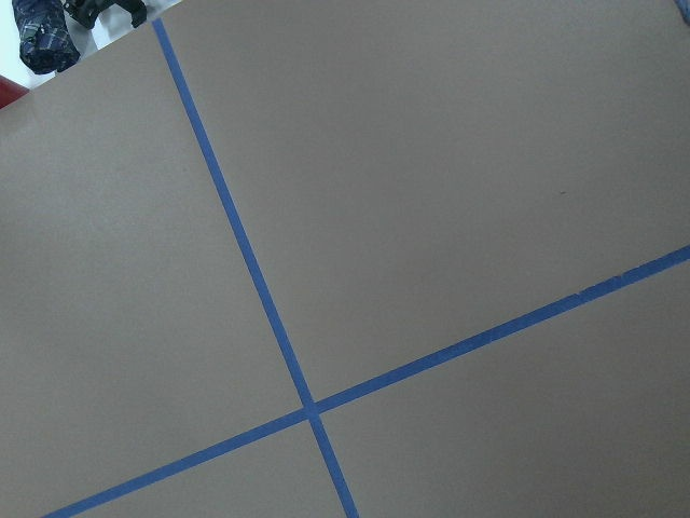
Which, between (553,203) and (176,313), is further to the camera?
(176,313)

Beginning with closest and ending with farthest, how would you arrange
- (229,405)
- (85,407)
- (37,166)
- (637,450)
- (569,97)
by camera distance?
(637,450) < (569,97) < (229,405) < (85,407) < (37,166)

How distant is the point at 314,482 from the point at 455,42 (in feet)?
1.275

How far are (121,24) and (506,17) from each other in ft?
1.479

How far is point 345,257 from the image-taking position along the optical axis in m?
0.429

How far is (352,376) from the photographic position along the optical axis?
420 millimetres

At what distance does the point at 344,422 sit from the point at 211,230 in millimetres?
206

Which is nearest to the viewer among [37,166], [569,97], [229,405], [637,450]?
[637,450]

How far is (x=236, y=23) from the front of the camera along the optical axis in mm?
468

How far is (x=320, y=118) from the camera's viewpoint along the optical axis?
443mm

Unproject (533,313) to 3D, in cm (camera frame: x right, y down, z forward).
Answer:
(14.7, 4.1, 39.4)

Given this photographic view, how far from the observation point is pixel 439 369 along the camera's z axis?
1.332 feet

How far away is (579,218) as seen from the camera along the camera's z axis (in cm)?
39.2

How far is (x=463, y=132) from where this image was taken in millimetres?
416

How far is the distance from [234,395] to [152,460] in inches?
3.89

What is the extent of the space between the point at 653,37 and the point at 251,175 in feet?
1.137

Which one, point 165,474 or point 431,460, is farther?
point 165,474

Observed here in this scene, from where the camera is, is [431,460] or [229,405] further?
[229,405]

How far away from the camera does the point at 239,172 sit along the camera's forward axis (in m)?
0.456

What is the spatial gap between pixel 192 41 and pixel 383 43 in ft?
0.602

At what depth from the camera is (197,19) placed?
476mm

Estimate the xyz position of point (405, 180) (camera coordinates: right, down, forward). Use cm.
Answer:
(5.1, -6.8, 42.3)

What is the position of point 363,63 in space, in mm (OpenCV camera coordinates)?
(16, -174, 439)
